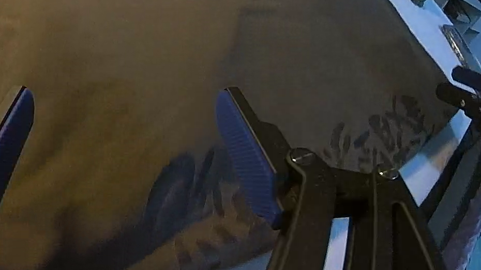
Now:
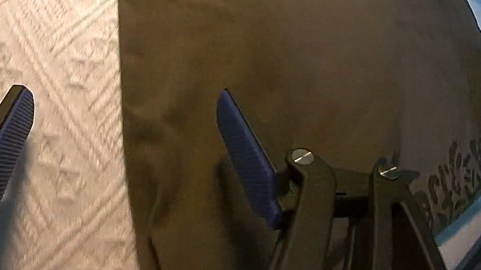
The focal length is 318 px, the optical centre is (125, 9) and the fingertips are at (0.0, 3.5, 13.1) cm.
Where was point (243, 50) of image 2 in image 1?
[28, 62]
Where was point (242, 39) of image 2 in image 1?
[32, 52]
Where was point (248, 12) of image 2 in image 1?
[48, 27]
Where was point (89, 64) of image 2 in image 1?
out of view
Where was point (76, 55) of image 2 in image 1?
out of view
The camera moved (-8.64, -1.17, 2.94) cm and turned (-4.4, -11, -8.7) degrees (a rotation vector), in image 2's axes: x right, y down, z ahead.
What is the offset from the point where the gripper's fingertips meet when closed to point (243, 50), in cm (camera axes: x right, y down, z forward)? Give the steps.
In image 1: (28, 62)
Lens distortion: too large to triangulate
Depth by eye ≈ 15.7 cm
Right of the camera ≈ 6.2 cm
Down from the camera ≈ 2.1 cm
From the fingertips = (right, down, depth) − fingertips = (6.2, 2.1, 15.7) − (0.0, 3.5, 13.1) = (6.2, -1.4, 2.6) cm
Between the fingers? no
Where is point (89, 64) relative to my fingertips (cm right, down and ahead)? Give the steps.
In image 1: out of view, so can't triangulate
Depth by eye ≈ 14.8 cm
Right of the camera = (x − centre x) × depth ÷ focal length = (89 − 125) × 14.8 ÷ 318 = -1.7 cm
Down from the camera = (y − centre y) × depth ÷ focal length = (64 − 9) × 14.8 ÷ 318 = 2.6 cm
From the fingertips = (right, down, depth) − fingertips = (-1.7, 2.6, 14.8) − (0.0, 3.5, 13.1) = (-1.7, -0.9, 1.7) cm
Between the fingers? no
